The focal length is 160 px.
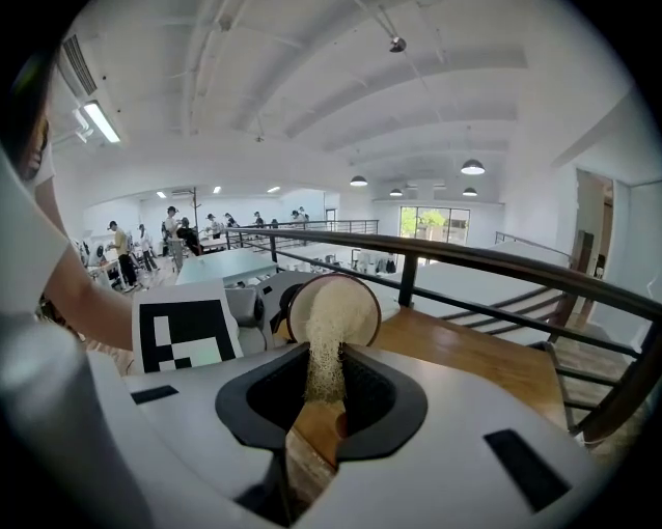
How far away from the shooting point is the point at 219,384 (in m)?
0.049

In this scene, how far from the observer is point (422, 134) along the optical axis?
2.733m

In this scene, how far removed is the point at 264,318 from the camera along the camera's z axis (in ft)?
0.389

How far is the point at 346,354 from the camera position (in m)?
0.086

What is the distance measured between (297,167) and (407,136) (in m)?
2.816

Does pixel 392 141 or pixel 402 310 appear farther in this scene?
pixel 392 141

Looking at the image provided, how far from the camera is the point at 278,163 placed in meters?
3.349

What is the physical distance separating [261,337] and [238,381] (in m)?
0.050

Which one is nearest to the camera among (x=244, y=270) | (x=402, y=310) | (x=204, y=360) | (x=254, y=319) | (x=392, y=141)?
(x=204, y=360)

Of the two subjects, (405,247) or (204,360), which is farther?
(405,247)

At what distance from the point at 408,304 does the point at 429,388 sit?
0.725m

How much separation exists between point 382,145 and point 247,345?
15.725ft

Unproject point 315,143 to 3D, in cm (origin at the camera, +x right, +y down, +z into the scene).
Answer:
(-37.4, -310.8, 347.2)

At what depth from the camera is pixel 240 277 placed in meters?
1.047

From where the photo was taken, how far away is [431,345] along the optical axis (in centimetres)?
41.7

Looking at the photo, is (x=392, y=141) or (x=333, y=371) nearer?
(x=333, y=371)

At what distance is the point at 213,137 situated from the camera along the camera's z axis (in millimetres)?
2229

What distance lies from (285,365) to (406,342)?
498 millimetres

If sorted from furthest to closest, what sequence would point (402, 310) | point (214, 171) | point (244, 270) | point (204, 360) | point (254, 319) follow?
point (214, 171), point (244, 270), point (402, 310), point (254, 319), point (204, 360)

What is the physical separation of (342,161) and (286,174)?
182.1 centimetres

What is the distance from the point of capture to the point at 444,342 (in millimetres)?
418

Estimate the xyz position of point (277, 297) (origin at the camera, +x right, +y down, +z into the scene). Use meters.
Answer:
(-0.051, 0.031, 0.143)

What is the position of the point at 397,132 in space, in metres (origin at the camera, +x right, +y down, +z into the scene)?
(1.548, -3.049, 2.863)
